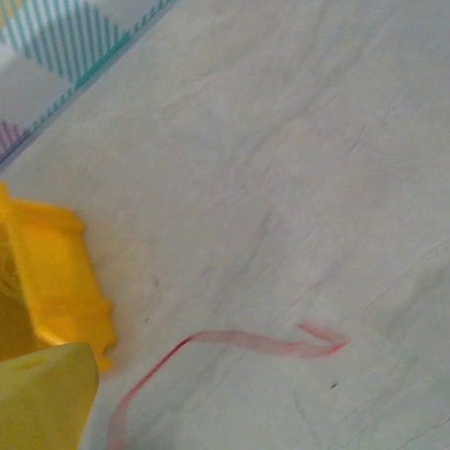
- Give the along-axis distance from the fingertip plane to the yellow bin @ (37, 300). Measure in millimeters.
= 162
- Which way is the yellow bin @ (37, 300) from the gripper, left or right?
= left
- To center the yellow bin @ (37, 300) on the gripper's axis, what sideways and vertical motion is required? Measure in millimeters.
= left by 186; down by 111
